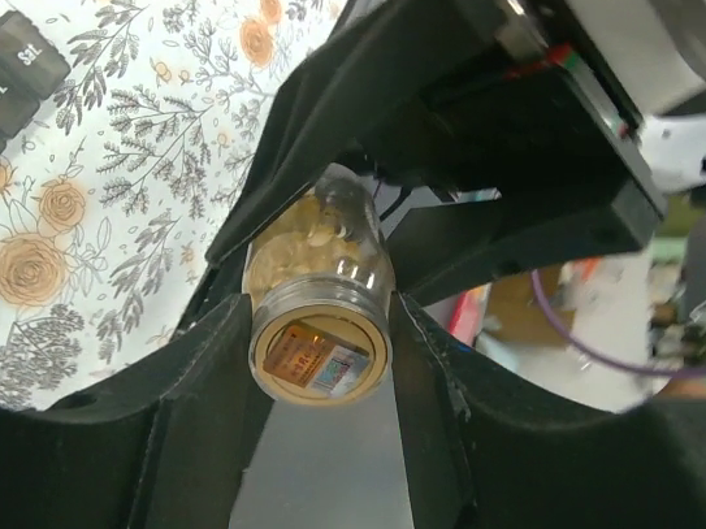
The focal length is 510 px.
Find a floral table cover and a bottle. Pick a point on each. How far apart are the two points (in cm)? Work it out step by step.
Floral table cover: at (63, 270), depth ≈ 29.7 cm
Bottle: at (319, 270), depth ≈ 14.5 cm
Offset across the image ≈ 15.2 cm
Depth offset = 29.7 − 14.5 = 15.2 cm
Total distance = √(offset across the image² + depth offset²) = √(15.2² + 15.2²) = 21.5 cm
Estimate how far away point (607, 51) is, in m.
0.130
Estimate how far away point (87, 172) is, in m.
0.309
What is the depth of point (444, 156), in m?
0.183
